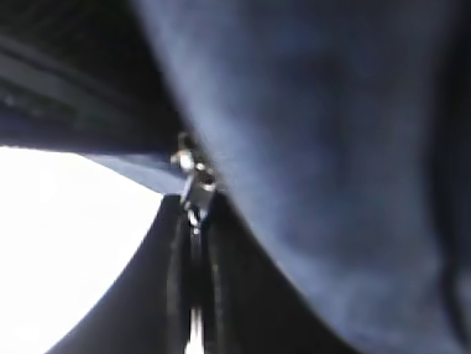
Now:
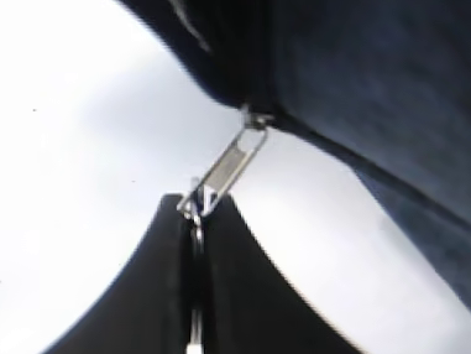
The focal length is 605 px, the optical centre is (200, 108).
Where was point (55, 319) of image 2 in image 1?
out of view
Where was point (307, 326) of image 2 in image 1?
on the gripper
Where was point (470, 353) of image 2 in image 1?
out of view
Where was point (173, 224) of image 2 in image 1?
on the gripper
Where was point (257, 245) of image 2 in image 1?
on the gripper
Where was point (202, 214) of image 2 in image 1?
on the gripper
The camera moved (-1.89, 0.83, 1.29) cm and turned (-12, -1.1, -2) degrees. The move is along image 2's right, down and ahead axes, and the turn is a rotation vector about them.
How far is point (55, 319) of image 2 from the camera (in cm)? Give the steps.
In image 1: out of view, so can't triangulate
Depth ≈ 20.7 cm
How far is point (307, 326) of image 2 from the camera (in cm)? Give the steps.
In image 1: it moves with the camera, so can't triangulate
Depth ≈ 7.5 cm
